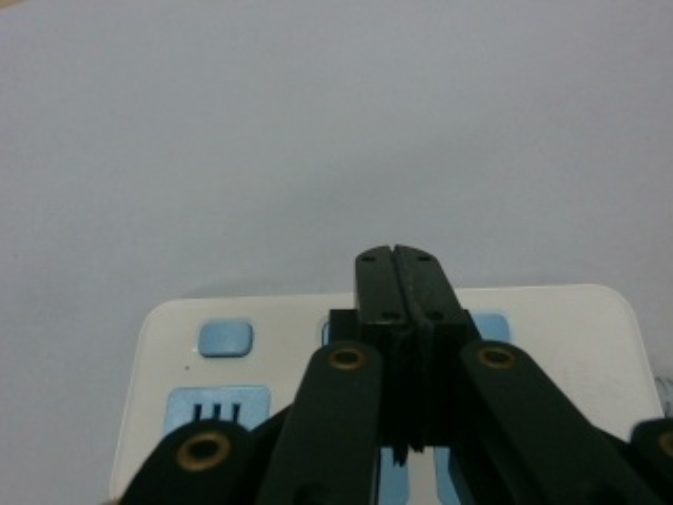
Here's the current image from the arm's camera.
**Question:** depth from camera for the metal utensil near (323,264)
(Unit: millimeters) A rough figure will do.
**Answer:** Metal utensil not visible.

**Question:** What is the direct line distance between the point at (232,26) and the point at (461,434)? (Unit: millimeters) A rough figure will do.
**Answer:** 276

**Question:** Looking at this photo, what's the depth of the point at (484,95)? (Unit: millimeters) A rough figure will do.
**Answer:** 229

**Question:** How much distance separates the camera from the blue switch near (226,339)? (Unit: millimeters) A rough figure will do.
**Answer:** 156

